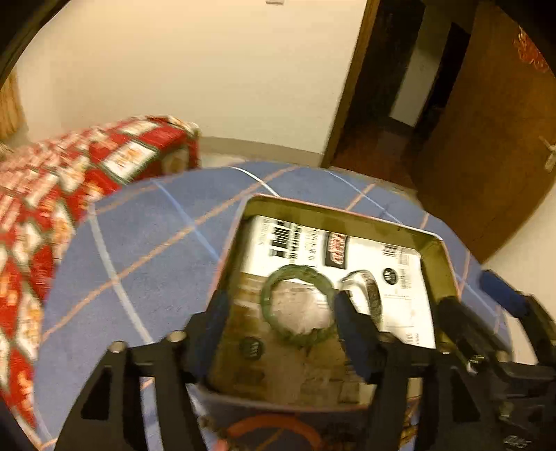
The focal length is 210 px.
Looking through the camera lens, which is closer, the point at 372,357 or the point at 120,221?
the point at 372,357

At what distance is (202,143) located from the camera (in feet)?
4.103

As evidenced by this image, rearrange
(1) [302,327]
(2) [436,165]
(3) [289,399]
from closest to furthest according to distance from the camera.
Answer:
(3) [289,399]
(1) [302,327]
(2) [436,165]

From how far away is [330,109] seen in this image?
1.021 m

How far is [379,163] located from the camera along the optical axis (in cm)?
155.8

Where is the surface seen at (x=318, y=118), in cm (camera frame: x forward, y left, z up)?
(108.3, -22.2, 69.6)

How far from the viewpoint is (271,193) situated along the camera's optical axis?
0.741 ft

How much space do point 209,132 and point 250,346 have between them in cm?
136.1

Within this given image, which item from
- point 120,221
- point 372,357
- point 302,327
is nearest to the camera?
point 372,357

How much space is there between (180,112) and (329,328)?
1405mm

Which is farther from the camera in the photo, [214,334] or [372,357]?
[214,334]

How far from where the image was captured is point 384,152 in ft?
5.680

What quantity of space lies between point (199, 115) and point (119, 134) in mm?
970

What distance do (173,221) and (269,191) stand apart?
10.5cm

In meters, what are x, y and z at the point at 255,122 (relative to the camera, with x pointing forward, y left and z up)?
(1.131, 0.146, 0.693)

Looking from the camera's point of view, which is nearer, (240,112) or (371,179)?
(240,112)

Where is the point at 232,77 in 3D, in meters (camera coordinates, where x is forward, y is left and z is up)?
(0.894, 0.259, 0.874)

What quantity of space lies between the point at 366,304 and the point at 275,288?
0.266 feet

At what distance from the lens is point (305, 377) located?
0.129 meters

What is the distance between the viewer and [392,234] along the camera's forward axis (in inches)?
7.30

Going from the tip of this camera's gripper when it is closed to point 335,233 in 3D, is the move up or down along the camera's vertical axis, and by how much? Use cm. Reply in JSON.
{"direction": "up", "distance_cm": 4.0}

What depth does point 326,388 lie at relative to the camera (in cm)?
12.5

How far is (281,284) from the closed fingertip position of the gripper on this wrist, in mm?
42

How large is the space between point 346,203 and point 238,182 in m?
0.126

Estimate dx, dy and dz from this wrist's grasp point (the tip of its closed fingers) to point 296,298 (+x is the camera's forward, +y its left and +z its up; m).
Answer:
(0.037, -0.013, -0.013)

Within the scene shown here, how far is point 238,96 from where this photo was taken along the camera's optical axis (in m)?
0.991

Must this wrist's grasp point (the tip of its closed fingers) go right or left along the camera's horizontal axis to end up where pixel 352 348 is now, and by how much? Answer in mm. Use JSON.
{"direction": "right", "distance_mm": 31}
